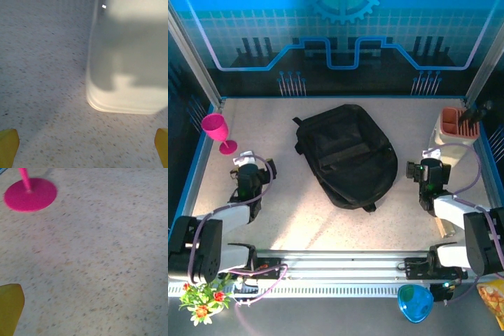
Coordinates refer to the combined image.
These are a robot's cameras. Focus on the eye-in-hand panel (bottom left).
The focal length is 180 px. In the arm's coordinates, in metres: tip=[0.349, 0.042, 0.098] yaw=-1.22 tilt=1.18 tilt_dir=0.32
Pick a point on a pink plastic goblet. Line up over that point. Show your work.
Pink plastic goblet: pixel (30, 194)
Going straight down, the gripper lands at: (103, 331)
Gap right in the image ≈ -0.113 m
Gap up in the image ≈ 0.171 m
Image right, in the arm's axes = (cos(yaw), sin(yaw)) = (cos(-1.22), sin(-1.22)) = (0.344, -0.939)
Image up, in the arm's axes = (-sin(yaw), cos(yaw)) = (0.939, 0.344)
Move = gap right × image right + gap up × image up = -0.113 × (0.344, -0.939) + 0.171 × (0.939, 0.344) = (0.122, 0.165) m
New position = tip + move = (0.349, 0.042) + (0.122, 0.165) = (0.471, 0.207) m
Distance to move = √(0.122² + 0.165²) = 0.205 m
Lined up to begin with (within 0.02 m)? 0.205 ≥ 0.02, so no
